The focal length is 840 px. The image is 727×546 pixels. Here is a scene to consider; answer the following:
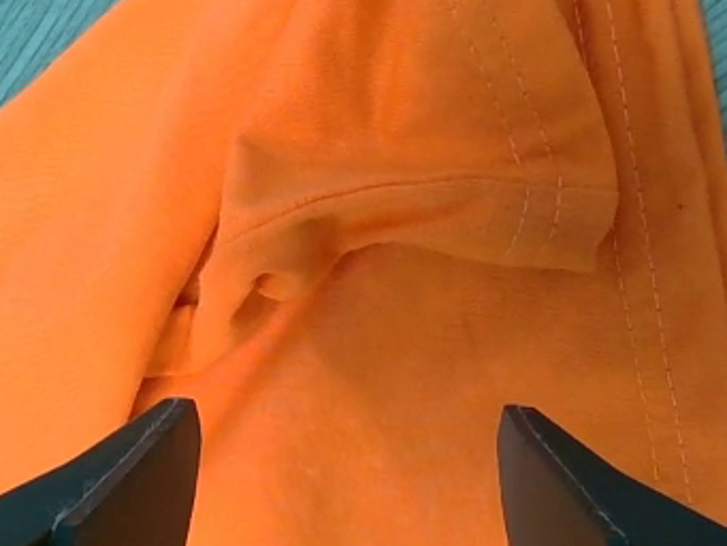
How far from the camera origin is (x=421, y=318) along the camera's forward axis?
182 mm

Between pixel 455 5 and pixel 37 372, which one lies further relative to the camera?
pixel 37 372

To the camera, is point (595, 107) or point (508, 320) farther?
point (508, 320)

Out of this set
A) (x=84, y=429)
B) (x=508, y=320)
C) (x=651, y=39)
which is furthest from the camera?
(x=84, y=429)

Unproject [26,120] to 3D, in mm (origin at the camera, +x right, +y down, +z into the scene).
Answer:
(-92, -41, 229)

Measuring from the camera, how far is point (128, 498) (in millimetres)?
103

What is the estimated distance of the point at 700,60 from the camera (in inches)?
5.75

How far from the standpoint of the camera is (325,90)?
159 mm

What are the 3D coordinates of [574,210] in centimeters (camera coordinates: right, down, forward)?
(3.7, -1.1, 14.8)

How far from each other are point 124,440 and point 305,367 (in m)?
0.082

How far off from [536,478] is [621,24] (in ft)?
0.271

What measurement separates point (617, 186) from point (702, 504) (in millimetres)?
64

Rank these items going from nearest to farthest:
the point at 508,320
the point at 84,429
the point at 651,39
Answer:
the point at 651,39, the point at 508,320, the point at 84,429

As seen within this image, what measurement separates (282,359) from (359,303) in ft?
0.084

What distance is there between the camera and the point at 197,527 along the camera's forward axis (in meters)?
0.220

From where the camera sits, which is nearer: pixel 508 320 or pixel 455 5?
pixel 455 5

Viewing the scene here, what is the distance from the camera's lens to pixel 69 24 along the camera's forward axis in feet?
0.724

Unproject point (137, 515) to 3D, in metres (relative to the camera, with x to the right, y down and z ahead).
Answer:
(-0.030, 0.032, 0.107)

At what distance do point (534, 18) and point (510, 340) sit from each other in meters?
0.064

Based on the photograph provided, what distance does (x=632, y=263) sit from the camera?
157mm

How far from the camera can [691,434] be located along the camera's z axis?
157 mm

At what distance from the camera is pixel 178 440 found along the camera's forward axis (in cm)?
13.0

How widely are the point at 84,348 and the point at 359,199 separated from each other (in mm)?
96
